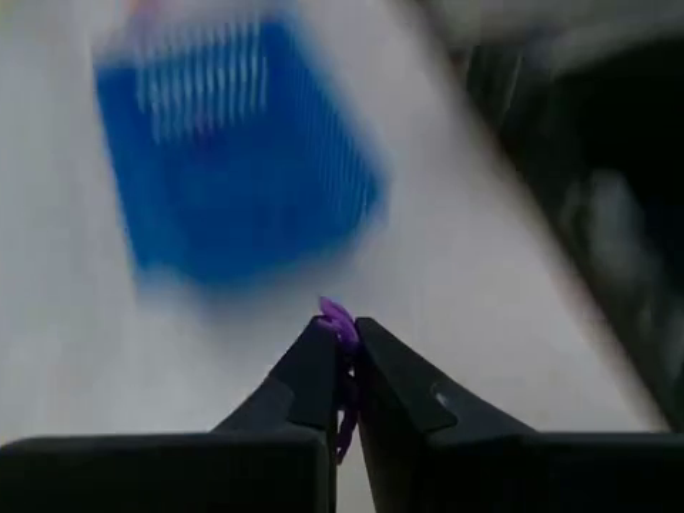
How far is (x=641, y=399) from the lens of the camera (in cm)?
22.4

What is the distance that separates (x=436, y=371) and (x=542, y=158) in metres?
0.22

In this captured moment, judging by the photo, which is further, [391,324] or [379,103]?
[379,103]

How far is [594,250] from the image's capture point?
10.58 inches

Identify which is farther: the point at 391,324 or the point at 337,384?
the point at 391,324

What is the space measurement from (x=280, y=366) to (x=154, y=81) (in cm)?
23.6

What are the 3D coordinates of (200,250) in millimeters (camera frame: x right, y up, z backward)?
(-81, 4, -256)

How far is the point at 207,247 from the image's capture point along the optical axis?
10.13 inches

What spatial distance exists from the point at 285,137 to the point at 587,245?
0.629ft

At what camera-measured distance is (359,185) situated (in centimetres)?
23.6

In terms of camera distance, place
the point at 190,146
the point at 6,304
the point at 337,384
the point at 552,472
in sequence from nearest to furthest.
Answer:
the point at 552,472 → the point at 337,384 → the point at 6,304 → the point at 190,146

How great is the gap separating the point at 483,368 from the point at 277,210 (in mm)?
142

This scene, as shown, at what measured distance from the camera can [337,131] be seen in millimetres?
244

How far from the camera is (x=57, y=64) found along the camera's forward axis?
1.051 feet

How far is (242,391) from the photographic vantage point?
0.22 metres

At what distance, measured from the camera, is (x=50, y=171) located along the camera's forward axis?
287 millimetres

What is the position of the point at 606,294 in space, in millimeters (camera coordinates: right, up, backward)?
(139, -20, -255)
